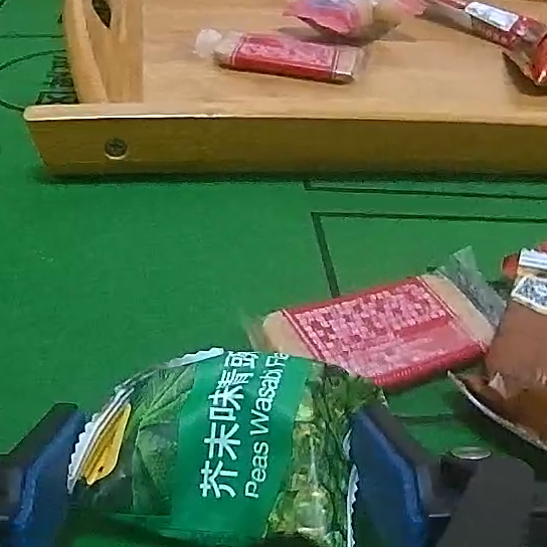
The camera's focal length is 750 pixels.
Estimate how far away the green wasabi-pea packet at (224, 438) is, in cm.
14.9
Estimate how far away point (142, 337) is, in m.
0.204
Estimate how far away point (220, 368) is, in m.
0.147
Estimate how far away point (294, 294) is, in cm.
22.3
